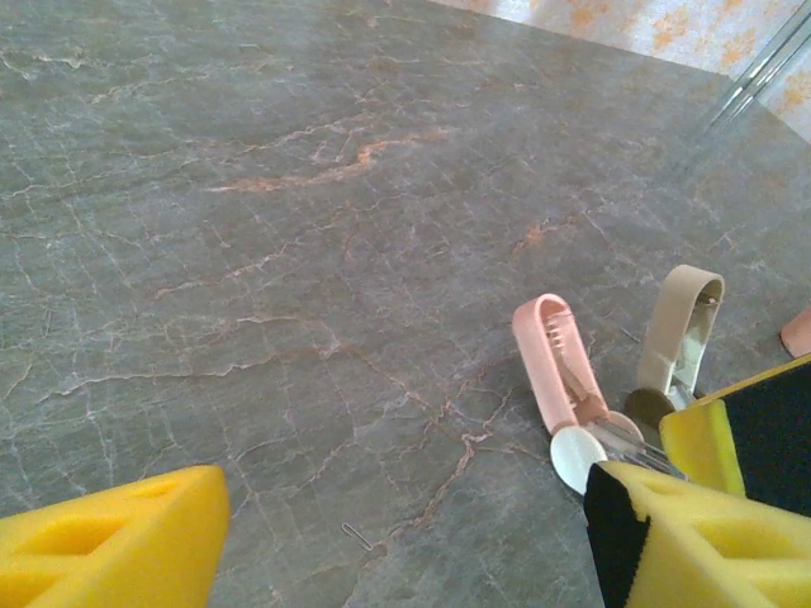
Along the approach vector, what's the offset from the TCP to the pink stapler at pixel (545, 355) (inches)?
3.8
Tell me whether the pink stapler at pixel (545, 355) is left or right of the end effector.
right
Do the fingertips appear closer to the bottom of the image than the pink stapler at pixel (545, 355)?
yes
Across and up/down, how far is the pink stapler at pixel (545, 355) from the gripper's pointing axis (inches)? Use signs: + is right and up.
[2.1, -1.1]
